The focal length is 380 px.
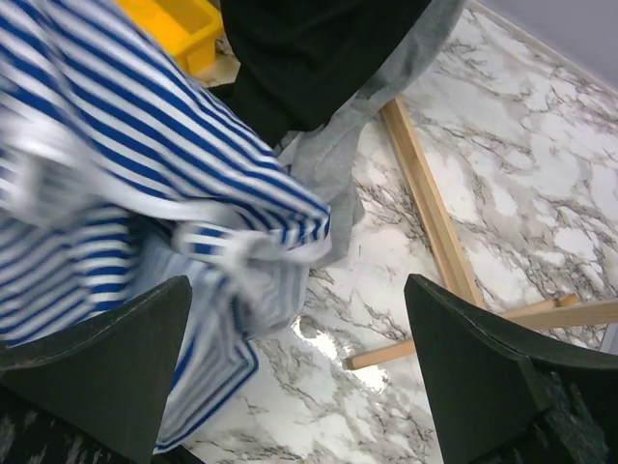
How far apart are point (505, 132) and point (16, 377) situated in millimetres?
575

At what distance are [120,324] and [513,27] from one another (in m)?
0.706

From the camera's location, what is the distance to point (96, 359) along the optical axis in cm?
8.4

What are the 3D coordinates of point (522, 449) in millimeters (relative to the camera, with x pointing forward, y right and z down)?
(71, 40, 40)

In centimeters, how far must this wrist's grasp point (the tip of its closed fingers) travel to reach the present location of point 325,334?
25.6

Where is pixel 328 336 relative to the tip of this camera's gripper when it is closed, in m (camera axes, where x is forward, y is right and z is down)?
(0.240, 0.024, 0.086)

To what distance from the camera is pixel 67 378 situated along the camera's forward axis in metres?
0.075

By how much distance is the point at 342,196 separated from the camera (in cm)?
41.4

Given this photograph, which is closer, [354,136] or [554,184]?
[354,136]

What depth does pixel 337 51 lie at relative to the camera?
13.92 inches

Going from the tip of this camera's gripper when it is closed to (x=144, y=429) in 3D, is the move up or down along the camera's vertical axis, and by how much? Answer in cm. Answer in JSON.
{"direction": "down", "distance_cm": 3.6}

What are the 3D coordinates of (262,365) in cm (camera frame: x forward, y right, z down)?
(37.0, -4.8, 12.9)

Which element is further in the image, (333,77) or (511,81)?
(511,81)

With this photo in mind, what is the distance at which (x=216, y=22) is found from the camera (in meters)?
0.424

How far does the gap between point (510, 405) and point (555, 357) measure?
0.041ft

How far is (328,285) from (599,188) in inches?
15.87

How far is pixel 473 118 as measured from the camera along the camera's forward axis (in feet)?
1.690

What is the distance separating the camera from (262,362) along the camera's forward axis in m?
0.372

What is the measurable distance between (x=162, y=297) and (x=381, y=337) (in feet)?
1.029

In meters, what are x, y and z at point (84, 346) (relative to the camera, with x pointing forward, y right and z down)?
(0.082, -0.050, 0.025)

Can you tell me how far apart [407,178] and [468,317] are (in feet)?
1.218

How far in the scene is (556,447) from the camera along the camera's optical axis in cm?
6.2

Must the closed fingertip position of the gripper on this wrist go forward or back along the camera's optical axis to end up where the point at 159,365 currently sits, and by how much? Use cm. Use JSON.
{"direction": "back", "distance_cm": 3.0}

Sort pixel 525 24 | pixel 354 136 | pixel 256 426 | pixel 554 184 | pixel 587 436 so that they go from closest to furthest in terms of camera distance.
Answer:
pixel 587 436 → pixel 256 426 → pixel 354 136 → pixel 554 184 → pixel 525 24

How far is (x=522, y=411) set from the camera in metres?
0.067

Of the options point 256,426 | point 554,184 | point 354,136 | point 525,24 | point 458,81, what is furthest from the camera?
point 525,24

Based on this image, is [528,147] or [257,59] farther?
[528,147]
